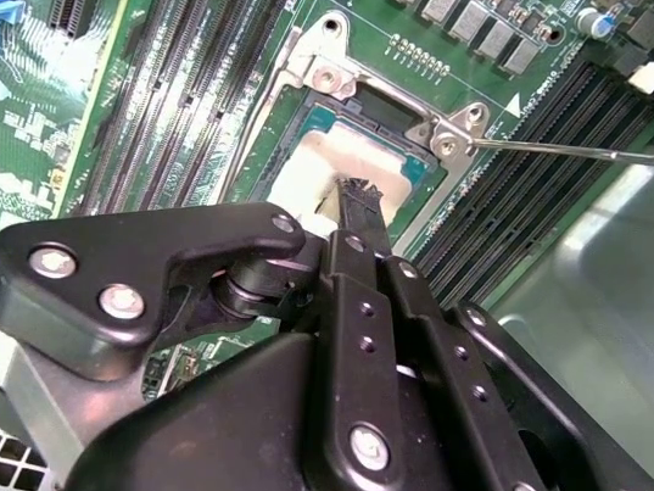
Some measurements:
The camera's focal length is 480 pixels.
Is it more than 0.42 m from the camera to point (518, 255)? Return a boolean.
False

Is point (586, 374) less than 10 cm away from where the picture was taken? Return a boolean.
False

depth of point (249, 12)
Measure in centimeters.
Approx. 13.9 cm.

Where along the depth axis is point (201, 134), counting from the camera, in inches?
Approx. 6.2 in.

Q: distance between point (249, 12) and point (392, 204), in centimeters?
Approx. 7.7 cm.

